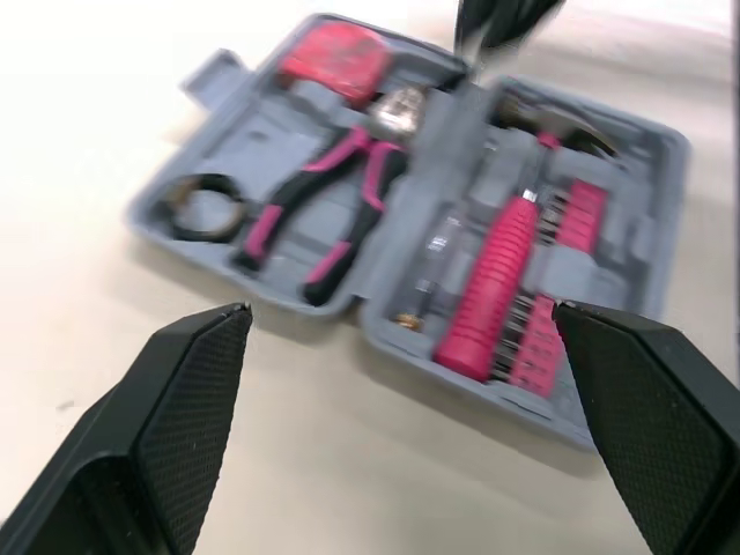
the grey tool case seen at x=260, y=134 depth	10.4 inches
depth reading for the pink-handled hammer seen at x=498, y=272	8.2 inches
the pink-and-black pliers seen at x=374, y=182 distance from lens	9.2 inches
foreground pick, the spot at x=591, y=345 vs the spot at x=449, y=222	the spot at x=591, y=345
